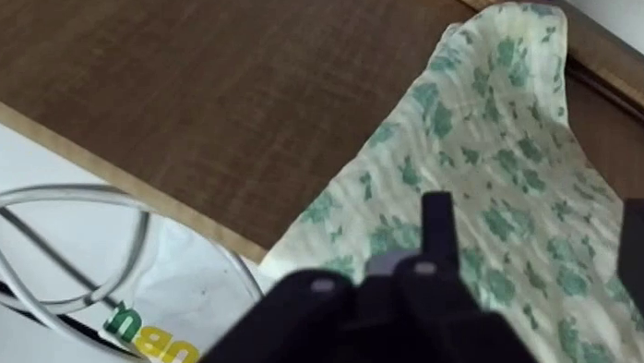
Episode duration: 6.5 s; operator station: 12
Q: If you measured from the camera, would the spot located at 149,11 or pixel 610,77 be closer?
A: spot located at 149,11
Q: Is the distance from the camera to pixel 77,105 smaller than the distance from the camera to pixel 178,247? True or false?
A: true
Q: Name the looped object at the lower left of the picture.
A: A white cable
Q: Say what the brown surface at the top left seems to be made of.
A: It seems to be made of wood or a wood-look laminate.
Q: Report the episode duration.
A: 6.5 s
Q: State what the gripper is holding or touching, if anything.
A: The gripper is in front of the floral cloth, but it isn't clear whether it is touching it.
